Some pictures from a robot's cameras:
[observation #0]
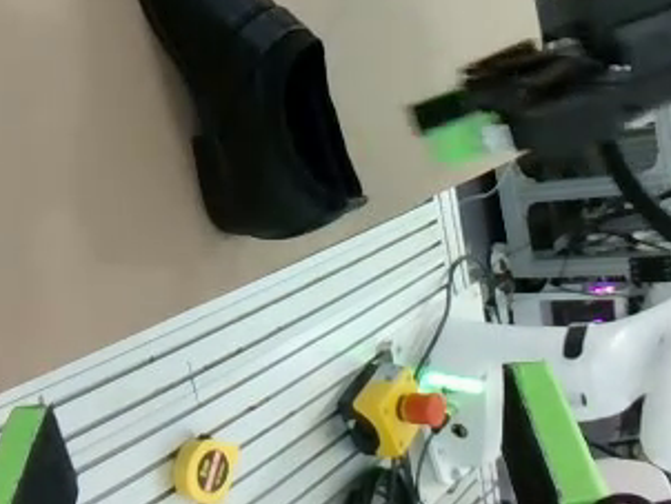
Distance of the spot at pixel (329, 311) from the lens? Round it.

Approximately 88 cm

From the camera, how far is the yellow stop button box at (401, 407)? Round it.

Approximately 87 cm

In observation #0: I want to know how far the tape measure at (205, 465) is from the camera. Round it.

Approximately 70 cm

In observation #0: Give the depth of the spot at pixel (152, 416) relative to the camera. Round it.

Approximately 68 cm

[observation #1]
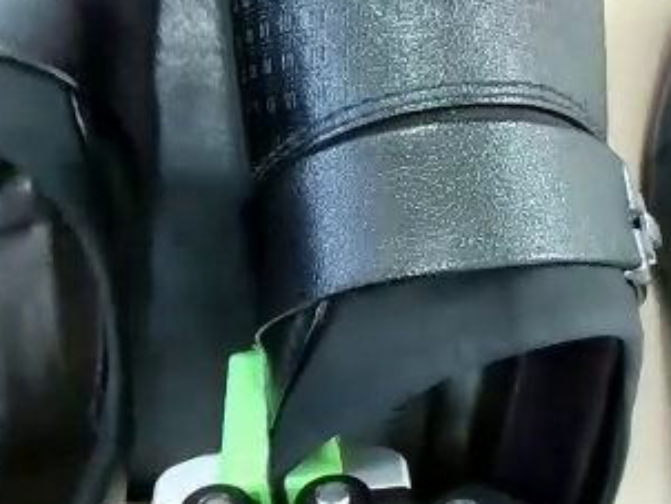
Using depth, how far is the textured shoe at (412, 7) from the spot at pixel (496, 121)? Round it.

Approximately 2 cm

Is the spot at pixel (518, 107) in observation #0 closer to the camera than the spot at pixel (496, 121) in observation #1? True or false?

False

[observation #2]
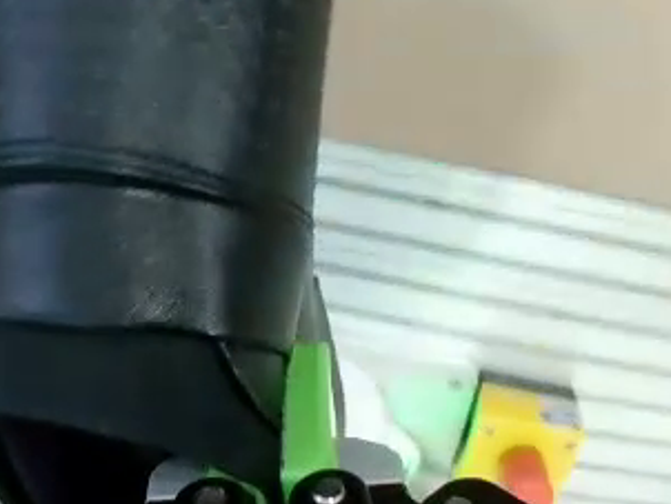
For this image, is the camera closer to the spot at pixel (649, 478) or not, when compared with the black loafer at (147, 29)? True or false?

False

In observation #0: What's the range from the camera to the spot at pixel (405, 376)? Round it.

Approximately 89 cm

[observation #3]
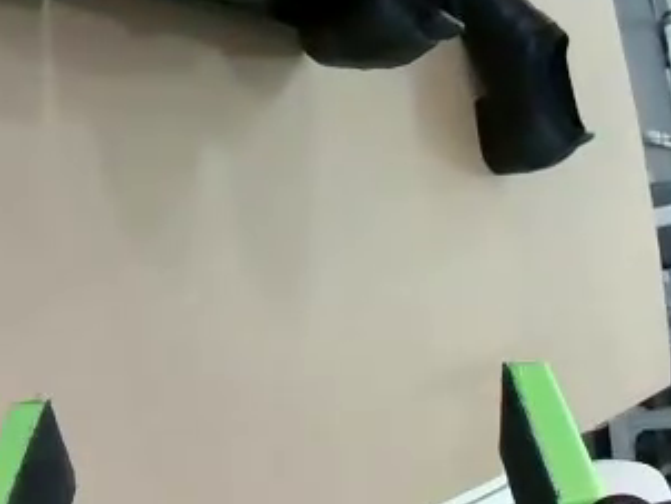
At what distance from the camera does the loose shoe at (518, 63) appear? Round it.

Approximately 73 cm

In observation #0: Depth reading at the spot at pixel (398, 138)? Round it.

Approximately 74 cm

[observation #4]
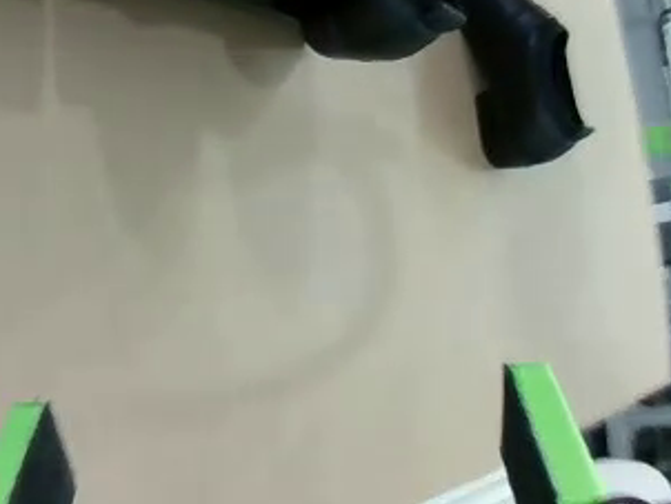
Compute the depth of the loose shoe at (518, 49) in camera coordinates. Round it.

Approximately 73 cm

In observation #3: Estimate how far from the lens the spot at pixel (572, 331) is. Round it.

Approximately 87 cm

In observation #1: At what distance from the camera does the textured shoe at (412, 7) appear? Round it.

Approximately 11 cm

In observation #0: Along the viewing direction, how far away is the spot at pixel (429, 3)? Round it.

Approximately 80 cm

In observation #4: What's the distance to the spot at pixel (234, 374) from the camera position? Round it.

Approximately 52 cm

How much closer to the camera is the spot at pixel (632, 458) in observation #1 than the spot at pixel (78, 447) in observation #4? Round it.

8 cm

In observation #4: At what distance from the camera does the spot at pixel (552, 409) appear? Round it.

Approximately 14 cm

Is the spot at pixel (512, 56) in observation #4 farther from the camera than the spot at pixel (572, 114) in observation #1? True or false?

True

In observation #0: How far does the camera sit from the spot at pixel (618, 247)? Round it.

Approximately 296 cm

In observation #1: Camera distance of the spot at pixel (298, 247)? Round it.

Approximately 11 cm

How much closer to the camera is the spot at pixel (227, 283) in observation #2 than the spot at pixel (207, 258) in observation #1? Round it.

11 cm

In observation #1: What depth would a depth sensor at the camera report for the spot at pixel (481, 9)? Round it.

Approximately 11 cm

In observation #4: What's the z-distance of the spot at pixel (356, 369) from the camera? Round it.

Approximately 60 cm

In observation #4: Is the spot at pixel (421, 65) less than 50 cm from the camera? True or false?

False

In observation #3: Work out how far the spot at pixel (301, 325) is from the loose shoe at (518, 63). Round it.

Approximately 34 cm

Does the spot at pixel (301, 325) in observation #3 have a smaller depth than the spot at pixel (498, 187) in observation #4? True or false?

True

